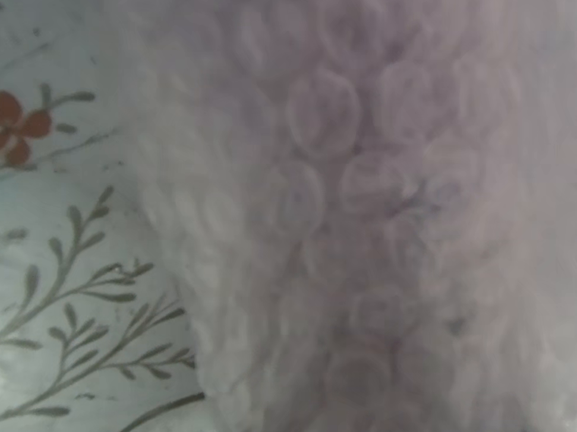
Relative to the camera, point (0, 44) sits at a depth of 0.088 m.
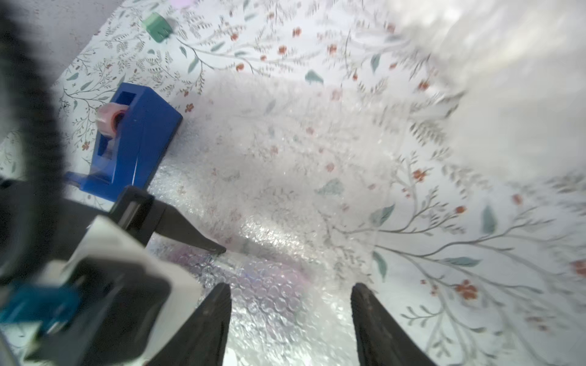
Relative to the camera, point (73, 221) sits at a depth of 0.125 m.
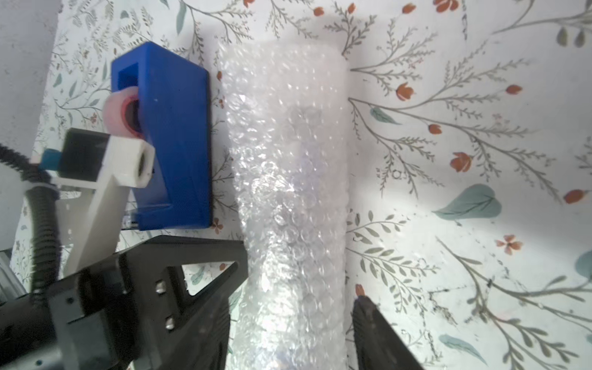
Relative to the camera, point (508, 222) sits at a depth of 0.148 m.
